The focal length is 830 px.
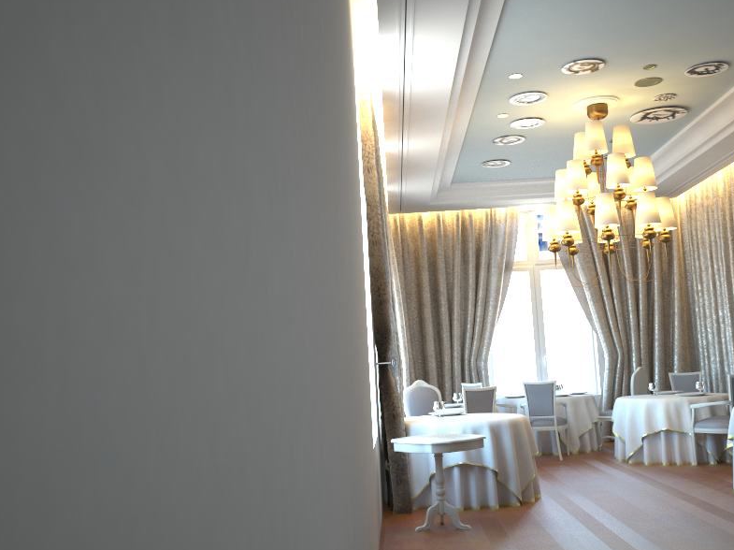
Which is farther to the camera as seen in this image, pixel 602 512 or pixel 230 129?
pixel 602 512

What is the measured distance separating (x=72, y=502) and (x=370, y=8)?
7.28m

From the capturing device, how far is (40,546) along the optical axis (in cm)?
48

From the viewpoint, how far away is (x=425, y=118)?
29.5 feet

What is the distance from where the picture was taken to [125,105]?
2.26 ft

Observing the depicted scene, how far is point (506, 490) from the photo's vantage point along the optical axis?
8.15 metres

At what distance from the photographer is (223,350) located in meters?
1.03

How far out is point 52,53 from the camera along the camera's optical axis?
0.54 meters

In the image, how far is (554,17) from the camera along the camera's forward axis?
23.5 feet

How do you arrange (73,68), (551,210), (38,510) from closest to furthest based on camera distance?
(38,510), (73,68), (551,210)

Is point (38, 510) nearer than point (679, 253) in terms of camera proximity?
Yes

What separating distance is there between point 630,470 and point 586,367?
35.9 ft

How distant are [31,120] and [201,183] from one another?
455 millimetres

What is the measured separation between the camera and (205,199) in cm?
97

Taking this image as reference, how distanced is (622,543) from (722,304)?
25.5 feet

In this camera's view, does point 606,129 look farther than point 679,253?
No

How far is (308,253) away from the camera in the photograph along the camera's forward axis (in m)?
2.15

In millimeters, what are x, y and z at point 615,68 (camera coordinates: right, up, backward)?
(2550, 2115, -8535)

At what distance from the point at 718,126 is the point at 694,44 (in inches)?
107

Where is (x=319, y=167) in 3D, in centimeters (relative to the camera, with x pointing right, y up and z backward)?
(-15, 34, -266)

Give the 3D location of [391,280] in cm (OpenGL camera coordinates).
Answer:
(24, -5, -835)

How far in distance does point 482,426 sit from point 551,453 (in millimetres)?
4773

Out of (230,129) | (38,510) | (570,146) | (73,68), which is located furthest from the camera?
(570,146)
